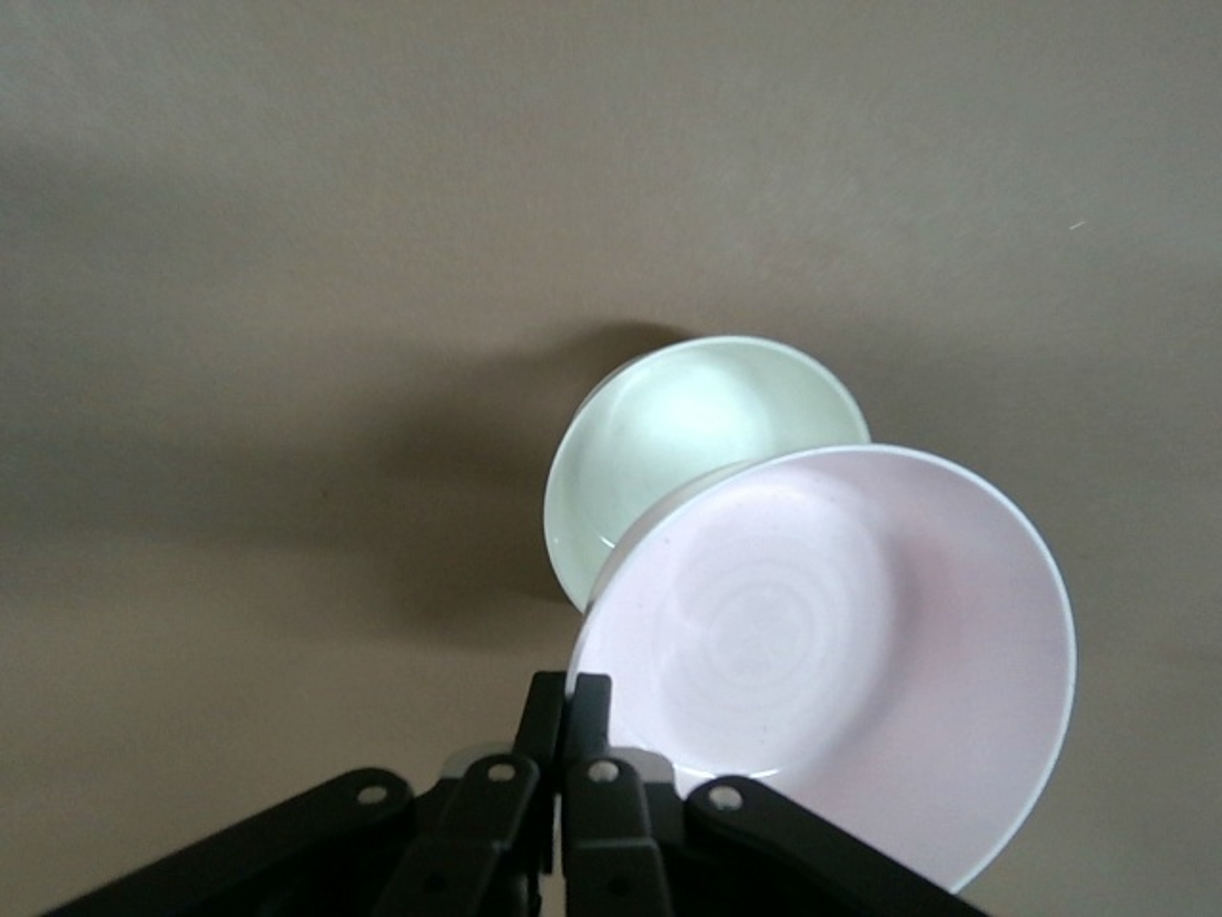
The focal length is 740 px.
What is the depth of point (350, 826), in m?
0.105
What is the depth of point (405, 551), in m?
0.283
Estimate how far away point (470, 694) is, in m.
0.308
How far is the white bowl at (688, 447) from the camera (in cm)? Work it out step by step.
Real size ≈ 11.6 cm
Edge pixels: (542, 524), (816, 362)
Size in pixels = √((816 - 542)² + (524 - 362)²) = 318 px
Depth = focal length × real size / size in pixels = 740 × 11.6 / 318 = 27.0 cm
